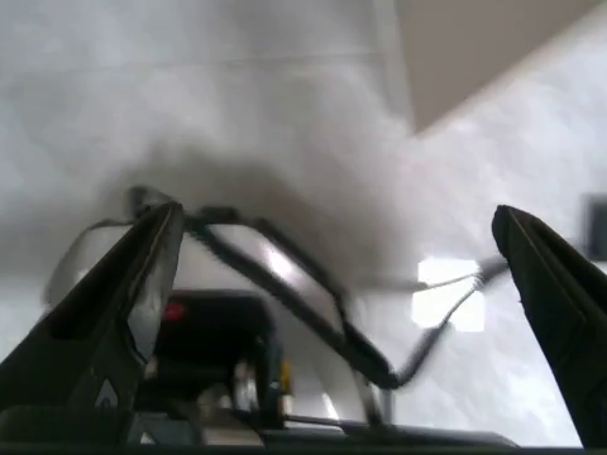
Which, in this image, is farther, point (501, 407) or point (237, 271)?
point (501, 407)

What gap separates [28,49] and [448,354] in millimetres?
971

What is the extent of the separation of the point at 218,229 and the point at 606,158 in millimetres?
617

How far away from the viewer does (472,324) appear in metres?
0.745

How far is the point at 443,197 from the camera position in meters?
0.713

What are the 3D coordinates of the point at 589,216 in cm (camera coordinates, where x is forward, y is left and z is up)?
(67.8, -47.7, 1.8)

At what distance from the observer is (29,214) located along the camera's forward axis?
84.7 centimetres

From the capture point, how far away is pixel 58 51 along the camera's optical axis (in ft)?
2.541

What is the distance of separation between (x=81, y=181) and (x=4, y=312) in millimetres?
359

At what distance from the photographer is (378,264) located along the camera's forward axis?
2.472ft

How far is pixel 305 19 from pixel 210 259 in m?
0.439

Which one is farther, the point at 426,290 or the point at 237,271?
the point at 426,290

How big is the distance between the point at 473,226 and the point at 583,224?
0.580 feet

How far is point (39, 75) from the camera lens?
78.9 centimetres

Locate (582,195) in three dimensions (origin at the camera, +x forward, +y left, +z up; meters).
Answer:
(0.667, -0.457, 0.053)

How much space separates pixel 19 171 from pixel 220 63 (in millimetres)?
467

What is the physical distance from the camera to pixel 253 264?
0.525m

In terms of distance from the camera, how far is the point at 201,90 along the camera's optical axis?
745 mm

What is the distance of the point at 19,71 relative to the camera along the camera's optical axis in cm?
79.4

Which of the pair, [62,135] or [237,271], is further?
[62,135]

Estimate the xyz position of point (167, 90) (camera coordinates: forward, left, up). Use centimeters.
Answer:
(75.5, 24.7, 25.0)
